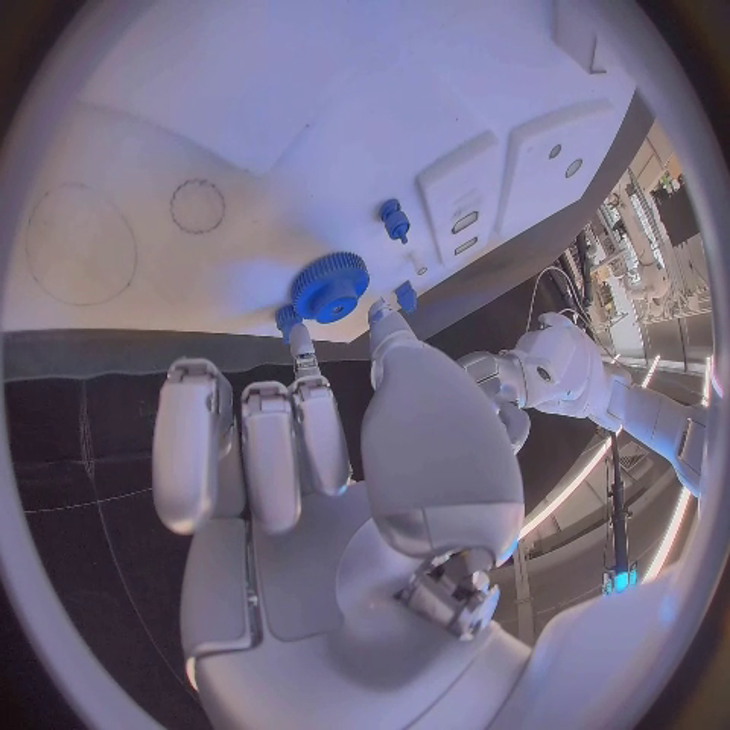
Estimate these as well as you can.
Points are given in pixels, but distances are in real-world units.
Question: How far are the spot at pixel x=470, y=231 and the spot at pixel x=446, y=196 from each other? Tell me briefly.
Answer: My estimate is 6.0 cm.

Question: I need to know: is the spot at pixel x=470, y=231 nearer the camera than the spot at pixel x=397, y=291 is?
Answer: Yes.

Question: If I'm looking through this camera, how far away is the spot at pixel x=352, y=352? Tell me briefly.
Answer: It's about 38.3 cm away.

